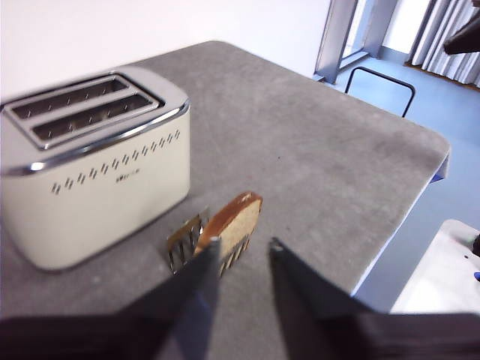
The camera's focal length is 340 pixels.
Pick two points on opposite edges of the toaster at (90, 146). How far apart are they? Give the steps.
Actual size: about 22.1 cm
Edge pixels: (73, 82), (117, 241)
Size in the image = sqrt((117 - 73)^2 + (241 - 82)^2) = 165 px
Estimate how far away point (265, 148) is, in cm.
70.1
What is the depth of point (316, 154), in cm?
70.4
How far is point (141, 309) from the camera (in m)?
0.081
